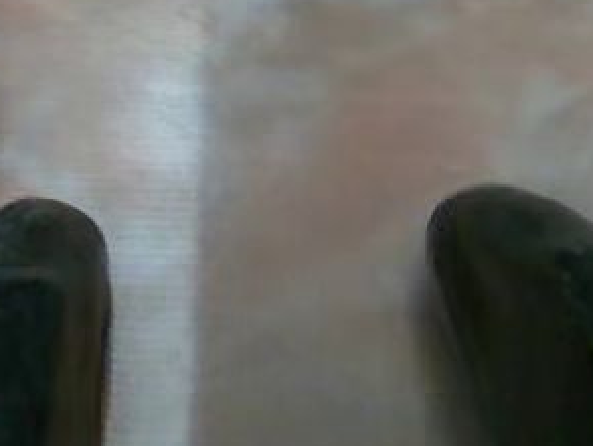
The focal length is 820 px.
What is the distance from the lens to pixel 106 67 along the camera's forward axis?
0.124 m

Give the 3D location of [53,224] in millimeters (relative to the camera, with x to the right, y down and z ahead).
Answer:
(-29, 0, 93)

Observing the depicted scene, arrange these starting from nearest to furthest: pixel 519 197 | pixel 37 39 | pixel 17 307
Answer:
pixel 17 307
pixel 519 197
pixel 37 39

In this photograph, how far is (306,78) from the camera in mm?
129

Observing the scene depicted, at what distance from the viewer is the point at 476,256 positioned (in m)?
0.096

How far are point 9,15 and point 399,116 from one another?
0.064 metres

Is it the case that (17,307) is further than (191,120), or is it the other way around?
(191,120)

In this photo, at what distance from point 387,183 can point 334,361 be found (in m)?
0.029

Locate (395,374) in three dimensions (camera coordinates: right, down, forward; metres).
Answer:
(0.012, 0.020, 0.109)

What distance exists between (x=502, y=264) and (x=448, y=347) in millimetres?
24

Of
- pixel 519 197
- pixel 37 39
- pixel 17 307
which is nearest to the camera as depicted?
pixel 17 307

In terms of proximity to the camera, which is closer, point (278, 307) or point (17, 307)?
point (17, 307)

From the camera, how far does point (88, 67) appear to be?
0.123 metres

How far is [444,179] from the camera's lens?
12.4cm

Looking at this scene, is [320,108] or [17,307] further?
[320,108]

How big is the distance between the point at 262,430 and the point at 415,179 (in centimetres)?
4.4

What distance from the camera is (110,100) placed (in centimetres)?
12.1

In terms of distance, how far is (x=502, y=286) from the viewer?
8.9 centimetres

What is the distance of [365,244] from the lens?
0.382ft

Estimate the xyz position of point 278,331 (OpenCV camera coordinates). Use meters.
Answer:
(-0.003, 0.014, 0.109)

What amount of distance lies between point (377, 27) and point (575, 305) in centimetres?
7.3

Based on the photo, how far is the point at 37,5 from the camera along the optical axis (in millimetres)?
128
